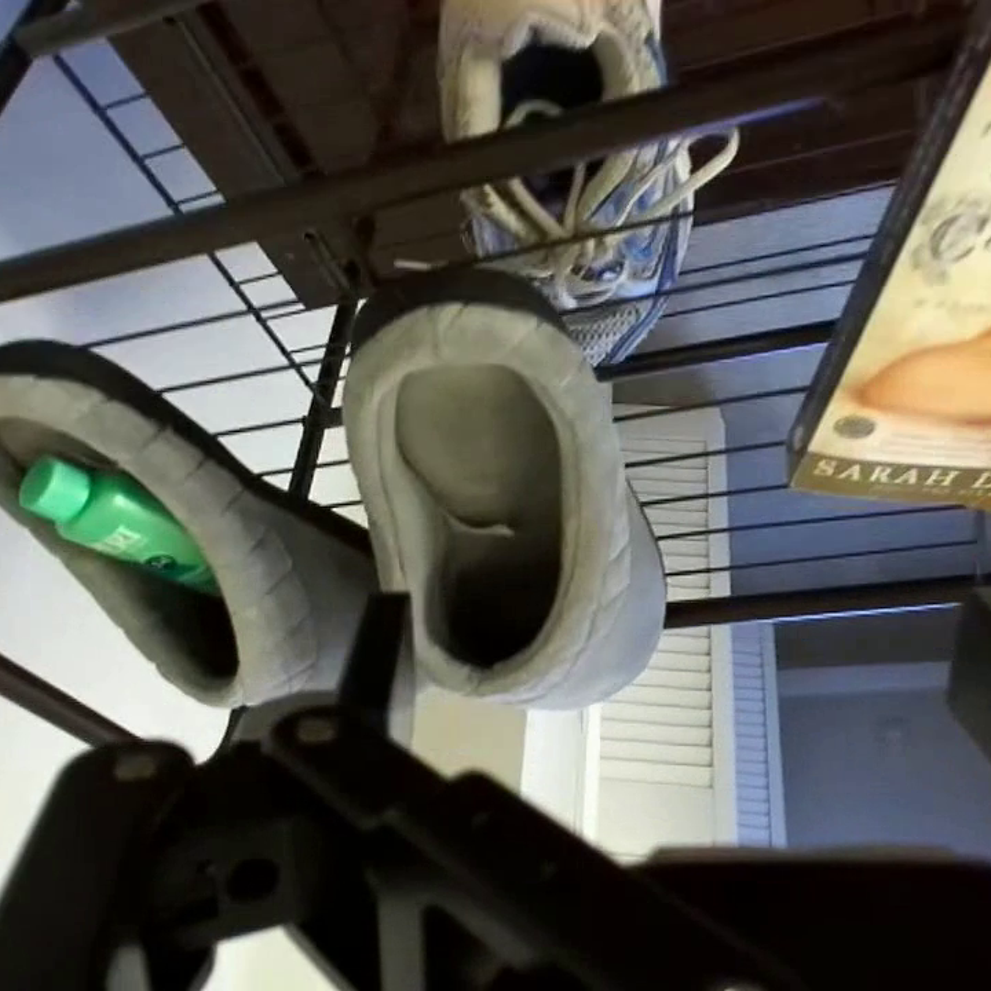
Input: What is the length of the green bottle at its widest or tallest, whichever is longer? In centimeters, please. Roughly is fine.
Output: 7 centimetres
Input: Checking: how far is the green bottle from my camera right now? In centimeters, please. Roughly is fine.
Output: 38 centimetres
